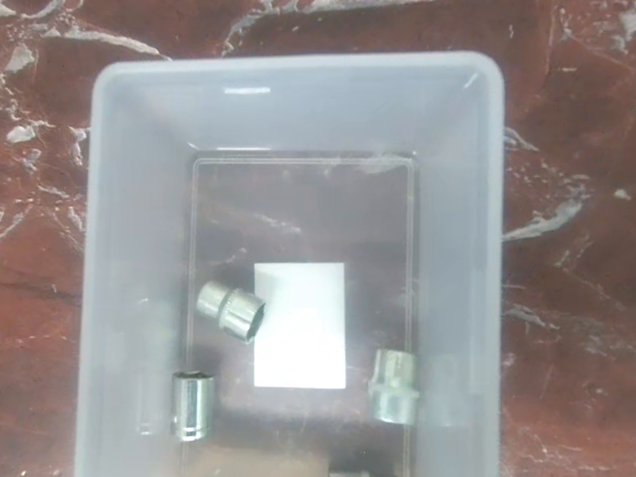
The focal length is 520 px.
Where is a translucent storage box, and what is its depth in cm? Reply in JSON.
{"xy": [295, 178], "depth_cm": 20.8}
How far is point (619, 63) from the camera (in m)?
0.19
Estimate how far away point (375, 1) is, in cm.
20.8
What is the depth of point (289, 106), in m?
0.16
